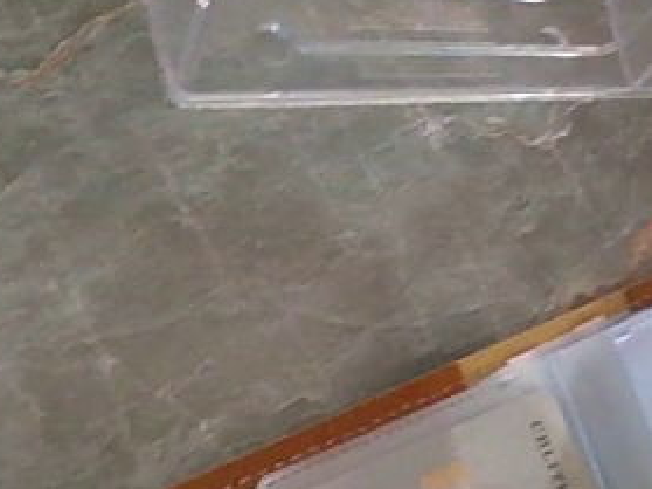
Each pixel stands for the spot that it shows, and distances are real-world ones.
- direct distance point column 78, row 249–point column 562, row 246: 0.090 meters
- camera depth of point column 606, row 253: 0.183 meters
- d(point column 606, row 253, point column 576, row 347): 0.027 meters
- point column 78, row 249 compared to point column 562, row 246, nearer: Point column 78, row 249
